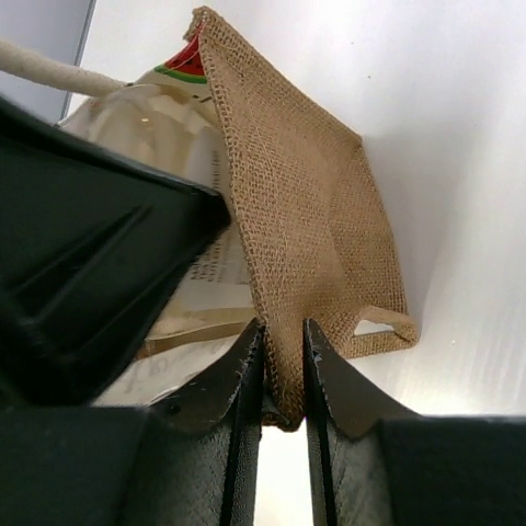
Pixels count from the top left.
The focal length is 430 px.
Is the bag at 312,235 left or right of the gripper, and by how much? Use a full sentence.
Taken left-right from the claw, the bag at 312,235 is located 0.011 meters right.
How far from the camera would you say the bag at 312,235 is? Use a full sentence.
The bag at 312,235 is at a depth of 0.162 meters.
